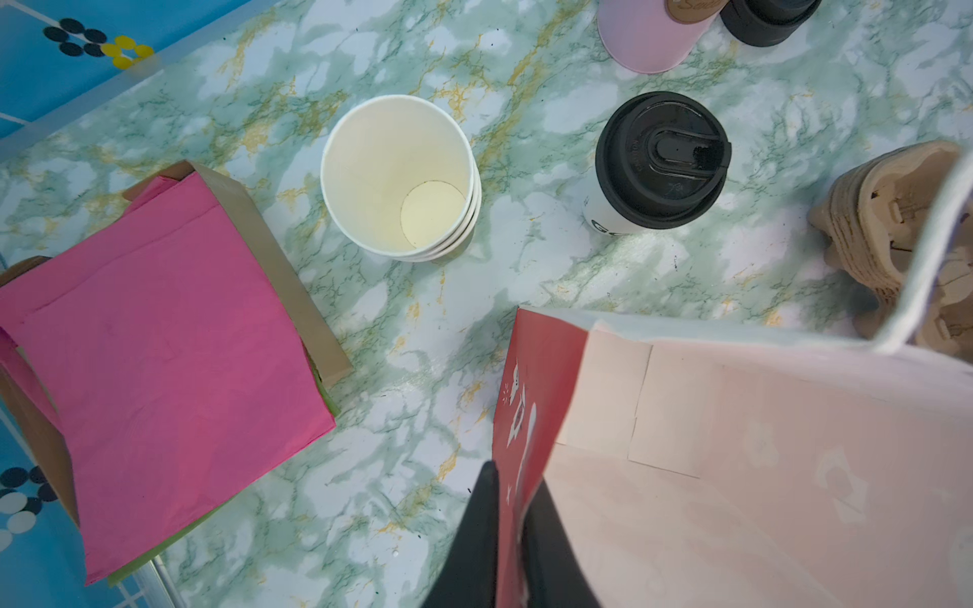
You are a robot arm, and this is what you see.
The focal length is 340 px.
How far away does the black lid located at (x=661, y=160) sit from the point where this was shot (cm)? 22.0 centimeters or so.
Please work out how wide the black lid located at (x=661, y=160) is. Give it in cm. Approximately 8.3 centimeters.
